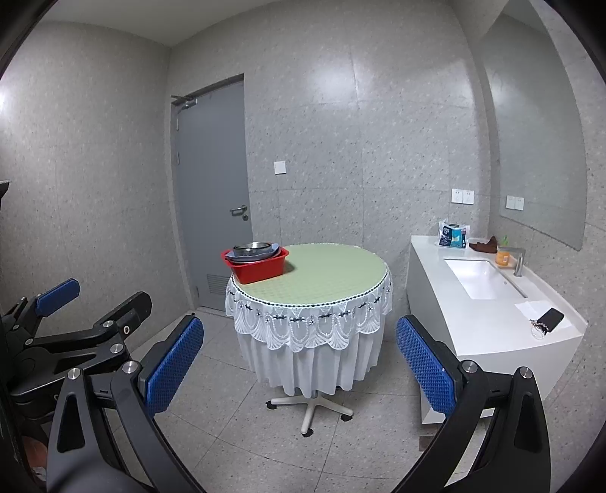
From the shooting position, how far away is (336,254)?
1.005 metres

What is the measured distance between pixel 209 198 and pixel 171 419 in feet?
5.625

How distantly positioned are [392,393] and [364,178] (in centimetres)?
135.1

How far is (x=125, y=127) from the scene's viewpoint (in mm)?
1371

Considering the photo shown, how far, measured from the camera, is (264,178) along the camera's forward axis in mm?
1622

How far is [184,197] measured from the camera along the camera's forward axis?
77.78 inches

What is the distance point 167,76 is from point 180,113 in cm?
54.1

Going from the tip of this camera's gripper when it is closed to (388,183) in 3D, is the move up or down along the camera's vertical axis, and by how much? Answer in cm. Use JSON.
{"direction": "up", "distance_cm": 44.1}

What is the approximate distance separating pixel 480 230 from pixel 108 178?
2751 millimetres

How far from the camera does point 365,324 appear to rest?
64.9cm

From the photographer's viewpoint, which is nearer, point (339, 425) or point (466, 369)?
point (466, 369)

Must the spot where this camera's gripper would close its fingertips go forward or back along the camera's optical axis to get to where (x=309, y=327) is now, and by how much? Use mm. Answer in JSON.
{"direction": "forward", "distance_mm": 479}

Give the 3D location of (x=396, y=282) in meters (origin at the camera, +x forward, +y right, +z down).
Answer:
(1.512, 0.663, 0.237)

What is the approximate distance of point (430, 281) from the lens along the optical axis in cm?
81.8

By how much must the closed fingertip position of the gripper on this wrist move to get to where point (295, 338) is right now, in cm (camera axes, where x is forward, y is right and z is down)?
(48.6, -1.4, 21.3)

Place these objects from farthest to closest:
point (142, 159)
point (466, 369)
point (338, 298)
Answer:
point (142, 159), point (338, 298), point (466, 369)

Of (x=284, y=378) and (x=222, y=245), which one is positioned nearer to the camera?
(x=284, y=378)

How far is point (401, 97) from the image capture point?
116.2 centimetres

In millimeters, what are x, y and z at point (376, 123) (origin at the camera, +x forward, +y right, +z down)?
(1270, 478, -790)

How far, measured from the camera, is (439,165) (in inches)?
47.58

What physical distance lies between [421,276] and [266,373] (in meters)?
0.799

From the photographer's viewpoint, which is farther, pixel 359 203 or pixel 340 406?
pixel 359 203

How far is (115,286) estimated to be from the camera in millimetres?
1463

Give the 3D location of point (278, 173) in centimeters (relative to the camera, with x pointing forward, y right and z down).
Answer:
(157.7, -15.6, -52.7)

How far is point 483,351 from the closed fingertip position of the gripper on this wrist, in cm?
56.9

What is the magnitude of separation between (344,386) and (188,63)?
2.714 metres

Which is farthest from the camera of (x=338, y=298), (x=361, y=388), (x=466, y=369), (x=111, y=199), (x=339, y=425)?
(x=111, y=199)
